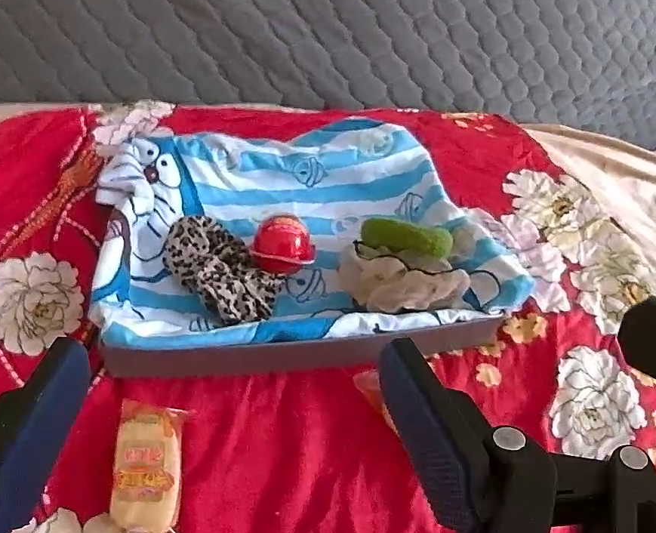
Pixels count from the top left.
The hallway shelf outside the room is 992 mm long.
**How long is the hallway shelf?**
992 mm

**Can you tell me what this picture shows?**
A gripper hovers over a red floral cloth, where a shallow box lined with a blue and white striped cloth holds hair scrunchies, a round red item and a fuzzy green item.

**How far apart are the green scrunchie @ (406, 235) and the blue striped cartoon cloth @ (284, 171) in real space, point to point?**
0.162 metres

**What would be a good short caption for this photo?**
Small items on a striped cloth

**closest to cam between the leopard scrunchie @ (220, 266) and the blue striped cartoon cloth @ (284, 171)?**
The leopard scrunchie is closest.

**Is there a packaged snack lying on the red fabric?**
Yes, a wrapped, pale yellow snack lies on the red fabric.

